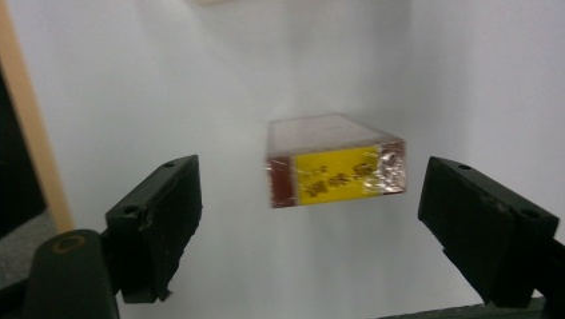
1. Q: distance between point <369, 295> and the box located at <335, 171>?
212 mm
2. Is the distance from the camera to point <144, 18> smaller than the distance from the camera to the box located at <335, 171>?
no
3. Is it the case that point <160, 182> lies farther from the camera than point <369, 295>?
no
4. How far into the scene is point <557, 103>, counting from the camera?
244 mm
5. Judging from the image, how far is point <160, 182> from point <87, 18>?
211 mm
